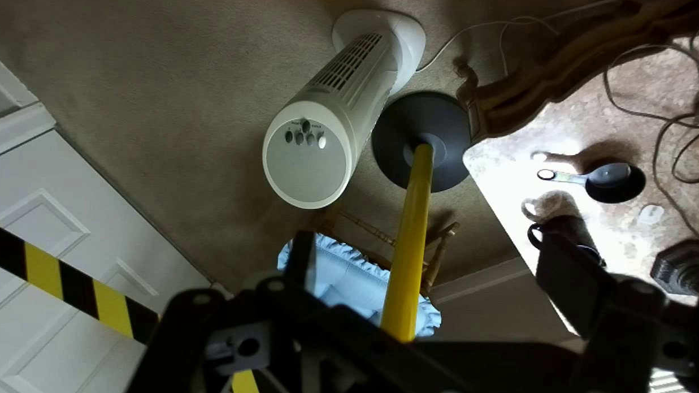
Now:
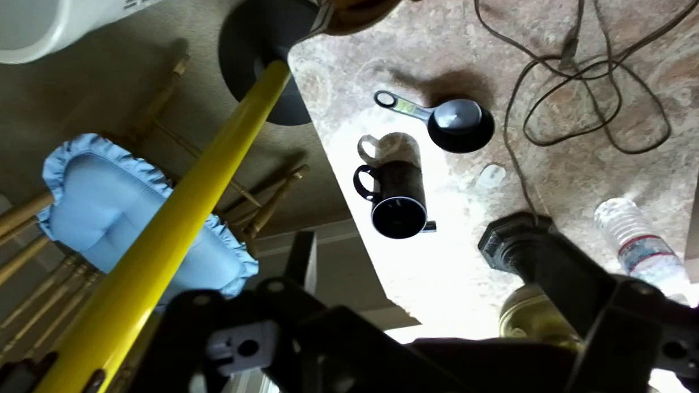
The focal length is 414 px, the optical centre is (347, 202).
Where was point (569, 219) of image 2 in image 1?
out of view
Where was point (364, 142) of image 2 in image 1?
[527, 204]
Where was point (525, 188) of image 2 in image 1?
[686, 219]
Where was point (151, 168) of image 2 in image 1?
[350, 249]
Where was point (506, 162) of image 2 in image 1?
[661, 201]
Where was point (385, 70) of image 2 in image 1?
[540, 152]
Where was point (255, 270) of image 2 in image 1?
[438, 319]
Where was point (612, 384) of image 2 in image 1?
on the gripper
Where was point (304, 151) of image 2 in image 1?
[451, 210]
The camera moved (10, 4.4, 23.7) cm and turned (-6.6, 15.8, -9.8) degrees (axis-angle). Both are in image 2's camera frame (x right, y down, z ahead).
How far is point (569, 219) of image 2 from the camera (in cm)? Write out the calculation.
Match in image 1: out of view, so can't triangulate
Depth ≈ 69.6 cm
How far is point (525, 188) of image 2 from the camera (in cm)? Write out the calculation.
Match in image 1: (686, 219)
Lens distortion: small
Without the rotation = (686, 219) rotated by (6.6, -15.8, 9.8) degrees = (524, 212)
Parallax in y = 212 - 188 = 24 px
Pixels from centre = 212 - 202 = 10 px
Depth = (focal length × move down - pixels from centre × move ahead) / parallax = (414 × 4.4 - 10 × 23.7) / 24 = (1821.6 - 237) / 24 = 1584.6 / 24 = 66.0 cm
